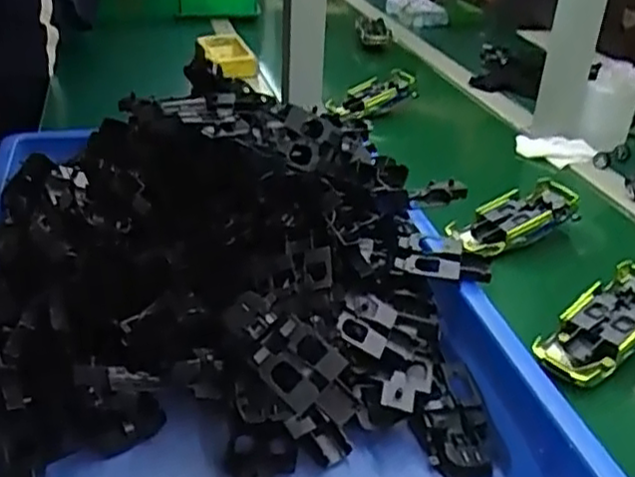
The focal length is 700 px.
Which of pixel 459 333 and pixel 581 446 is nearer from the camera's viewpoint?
pixel 581 446

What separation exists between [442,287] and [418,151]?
775mm

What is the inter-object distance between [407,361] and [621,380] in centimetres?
22.6

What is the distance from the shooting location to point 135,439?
17.83 inches

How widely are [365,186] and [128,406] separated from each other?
0.798 ft

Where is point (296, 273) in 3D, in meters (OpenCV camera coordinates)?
(-0.014, 0.024, 0.482)

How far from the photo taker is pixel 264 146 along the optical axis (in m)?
0.513

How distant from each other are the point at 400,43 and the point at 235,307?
1118 mm

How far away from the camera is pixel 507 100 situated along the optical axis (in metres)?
1.157

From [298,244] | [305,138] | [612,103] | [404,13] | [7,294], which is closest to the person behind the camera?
[7,294]

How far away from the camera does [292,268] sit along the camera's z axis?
486 millimetres

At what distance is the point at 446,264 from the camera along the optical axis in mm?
507

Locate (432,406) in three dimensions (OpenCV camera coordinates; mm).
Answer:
(74, 109, 460)

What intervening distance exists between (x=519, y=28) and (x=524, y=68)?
1.125ft

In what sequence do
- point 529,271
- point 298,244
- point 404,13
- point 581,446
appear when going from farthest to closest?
1. point 404,13
2. point 529,271
3. point 298,244
4. point 581,446

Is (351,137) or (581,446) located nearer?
(581,446)

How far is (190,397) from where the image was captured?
47.2 centimetres

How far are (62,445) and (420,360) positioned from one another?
9.43 inches

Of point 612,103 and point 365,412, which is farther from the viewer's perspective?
point 612,103

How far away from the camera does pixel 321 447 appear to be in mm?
448

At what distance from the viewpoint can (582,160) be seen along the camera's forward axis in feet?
2.980

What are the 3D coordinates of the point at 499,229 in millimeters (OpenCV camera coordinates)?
(183, -9, 716)

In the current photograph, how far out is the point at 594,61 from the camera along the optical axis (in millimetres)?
906
